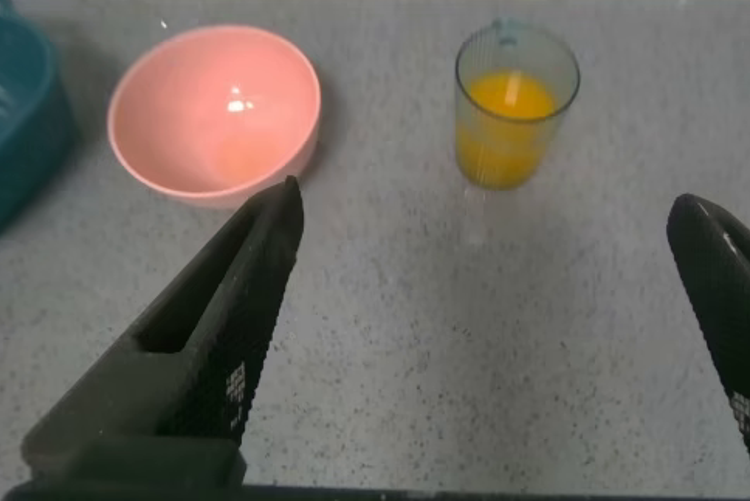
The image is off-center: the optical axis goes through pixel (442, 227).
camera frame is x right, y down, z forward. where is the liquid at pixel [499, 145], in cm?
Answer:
3.9, -5.7, 34.8
